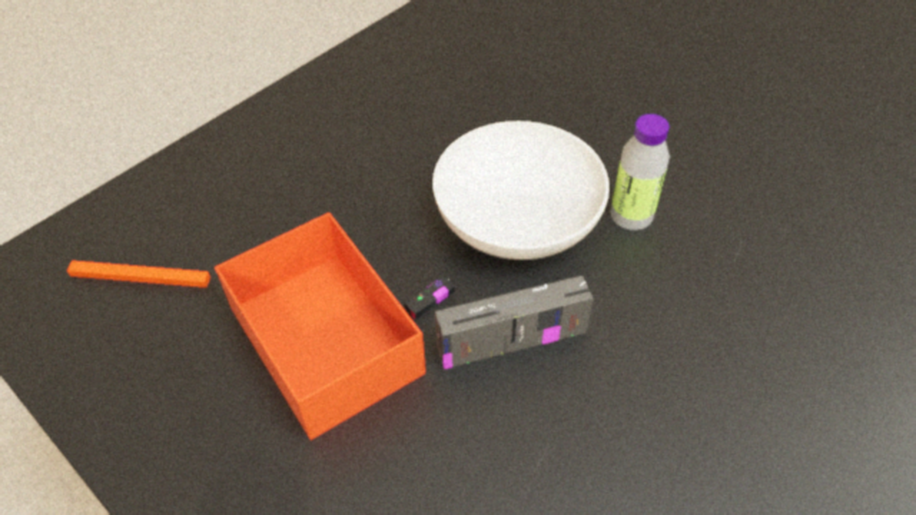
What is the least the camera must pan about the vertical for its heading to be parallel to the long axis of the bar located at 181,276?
roughly 83°
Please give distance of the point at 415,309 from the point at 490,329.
roughly 91 mm
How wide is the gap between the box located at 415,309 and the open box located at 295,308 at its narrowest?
roughly 21 mm
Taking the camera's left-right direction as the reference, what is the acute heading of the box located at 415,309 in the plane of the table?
roughly 41°
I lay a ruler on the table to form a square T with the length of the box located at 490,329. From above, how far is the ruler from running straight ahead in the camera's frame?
roughly 16°
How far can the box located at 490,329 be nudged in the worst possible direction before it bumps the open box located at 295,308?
roughly 18 mm
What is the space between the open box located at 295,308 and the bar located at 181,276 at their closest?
roughly 40 mm
